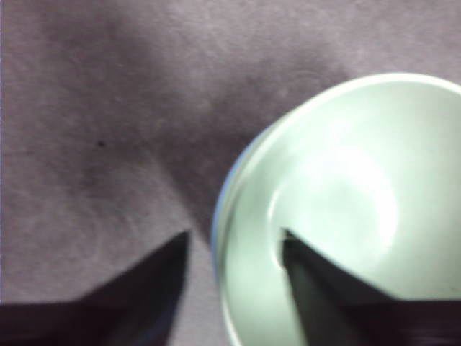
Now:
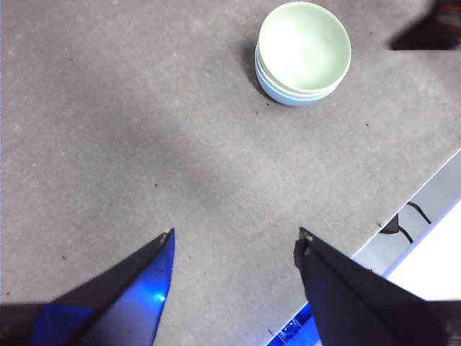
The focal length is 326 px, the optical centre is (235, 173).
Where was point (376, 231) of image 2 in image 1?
out of view
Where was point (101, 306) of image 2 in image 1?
on the gripper
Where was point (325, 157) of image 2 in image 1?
out of view
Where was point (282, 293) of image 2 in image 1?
out of view
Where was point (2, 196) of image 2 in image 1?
out of view
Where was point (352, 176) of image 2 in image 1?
out of view
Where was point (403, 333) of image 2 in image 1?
on the gripper
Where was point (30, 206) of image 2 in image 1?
out of view
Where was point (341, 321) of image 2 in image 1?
on the gripper
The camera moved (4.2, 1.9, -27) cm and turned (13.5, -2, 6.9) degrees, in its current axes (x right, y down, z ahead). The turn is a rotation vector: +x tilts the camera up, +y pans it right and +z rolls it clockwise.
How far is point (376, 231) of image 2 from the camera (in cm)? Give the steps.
In image 1: out of view, so can't triangulate
Depth by eye ≈ 48.0 cm
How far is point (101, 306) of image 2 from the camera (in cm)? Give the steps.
In image 1: it moves with the camera, so can't triangulate
Depth by eye ≈ 7.7 cm
